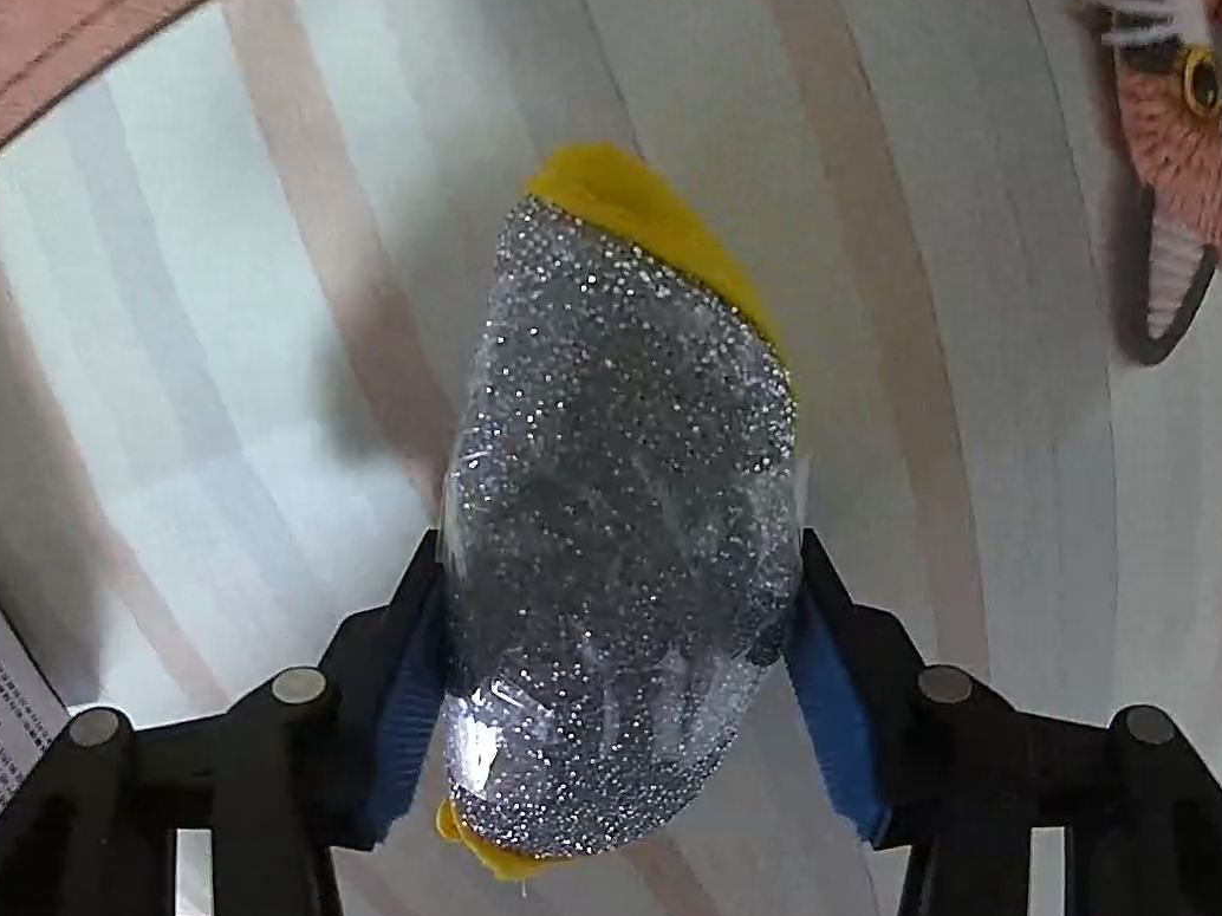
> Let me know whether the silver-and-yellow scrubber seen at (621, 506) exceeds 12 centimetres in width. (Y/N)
N
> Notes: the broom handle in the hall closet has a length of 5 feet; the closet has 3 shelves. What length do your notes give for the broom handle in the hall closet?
5 feet
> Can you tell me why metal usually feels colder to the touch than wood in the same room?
Metal conducts heat away from the skin faster than wood does.
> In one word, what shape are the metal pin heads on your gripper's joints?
Round
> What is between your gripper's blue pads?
A glittery silver-and-yellow item
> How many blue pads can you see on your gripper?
There are two blue pads.
